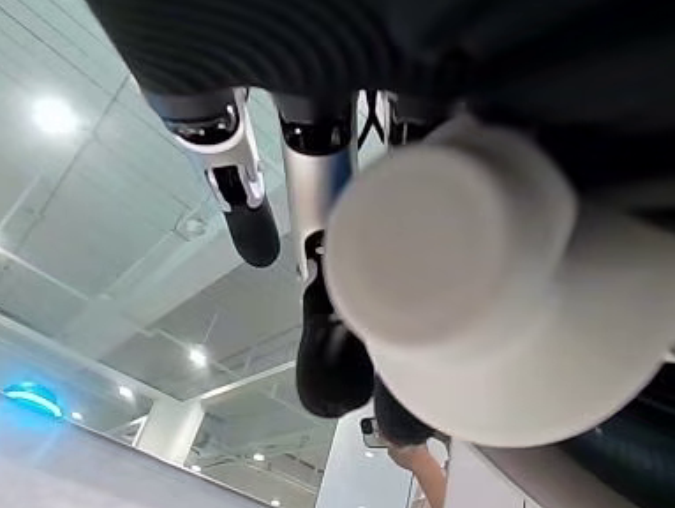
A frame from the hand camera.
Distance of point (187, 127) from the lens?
Around 11.2cm.

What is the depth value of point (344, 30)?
Somewhere near 6.7cm.

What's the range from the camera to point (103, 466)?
Somewhere near 49.7cm.

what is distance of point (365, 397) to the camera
Its depth is about 12.9cm.

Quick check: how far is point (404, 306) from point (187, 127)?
Roughly 6.5cm.

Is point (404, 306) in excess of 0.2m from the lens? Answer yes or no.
No

